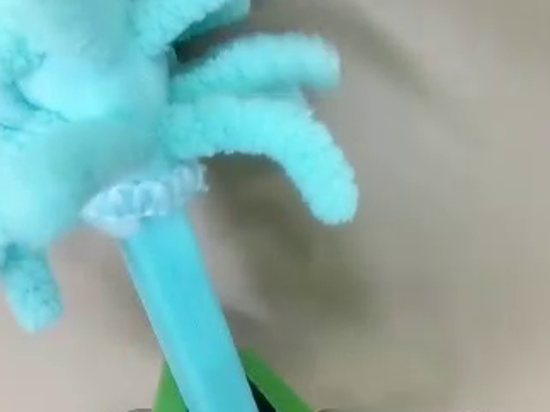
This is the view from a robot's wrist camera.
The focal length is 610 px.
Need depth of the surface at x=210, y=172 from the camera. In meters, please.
About 0.136 m.
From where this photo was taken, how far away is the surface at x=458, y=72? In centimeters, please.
About 11.3 cm.
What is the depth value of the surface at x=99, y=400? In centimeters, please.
About 17.2 cm.
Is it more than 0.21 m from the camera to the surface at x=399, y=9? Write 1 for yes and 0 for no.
0
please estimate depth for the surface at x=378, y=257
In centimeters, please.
About 13.2 cm.
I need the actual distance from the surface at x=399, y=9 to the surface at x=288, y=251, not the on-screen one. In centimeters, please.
About 5.8 cm.
